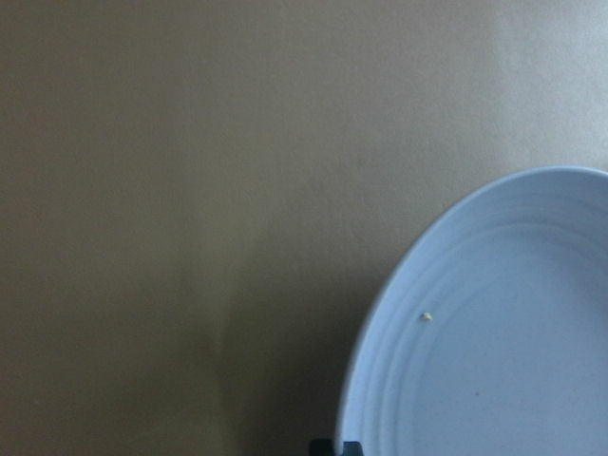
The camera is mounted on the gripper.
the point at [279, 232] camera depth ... 20.6 cm
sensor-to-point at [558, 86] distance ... 27.6 cm
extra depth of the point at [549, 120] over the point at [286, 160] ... 6.1 cm
